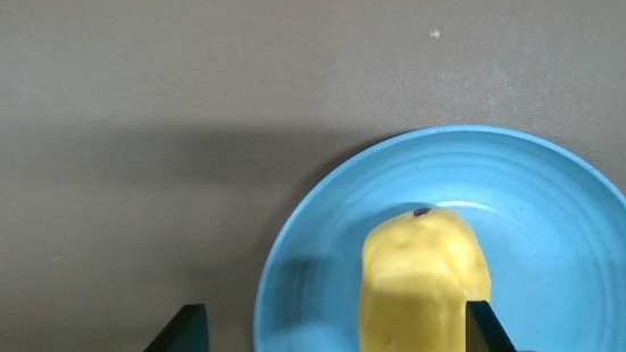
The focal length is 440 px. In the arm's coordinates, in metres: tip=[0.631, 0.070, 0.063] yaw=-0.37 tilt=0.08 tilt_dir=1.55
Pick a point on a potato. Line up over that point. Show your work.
Potato: pixel (420, 317)
Where the gripper would land: (346, 270)
Offset right in the picture ≈ 0.032 m
Offset up in the picture ≈ -0.006 m
Picture right, in the arm's axes = (cos(yaw), sin(yaw)) = (cos(-0.37), sin(-0.37)) = (0.932, -0.362)
Picture up, in the arm's axes = (-sin(yaw), cos(yaw)) = (0.362, 0.932)
Move = offset right × picture right + offset up × picture up = 0.032 × (0.932, -0.362) + (-0.006) × (0.362, 0.932) = (0.028, -0.017) m
Goal = tip + move = (0.631, 0.070) + (0.028, -0.017) = (0.659, 0.053) m
Length of the move = √(0.028² + (-0.017)²) = 0.033 m
Lined up to begin with (within 0.02 m)? 0.033 ≥ 0.02, so no
